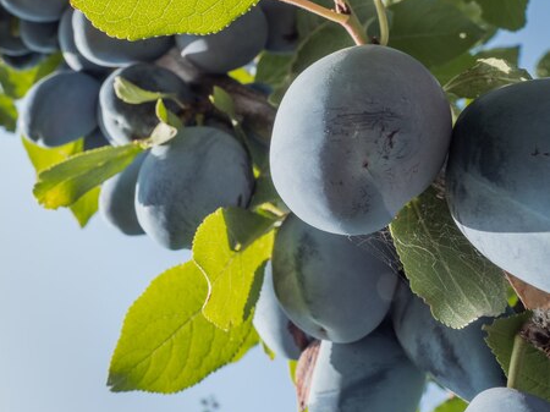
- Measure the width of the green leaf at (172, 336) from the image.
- 3.7 cm.
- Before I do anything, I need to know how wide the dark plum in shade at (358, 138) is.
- 3.9 cm.
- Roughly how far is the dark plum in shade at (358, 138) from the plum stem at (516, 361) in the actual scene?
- 6.3 cm.
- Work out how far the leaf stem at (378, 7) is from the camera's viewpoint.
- 24.7 cm.
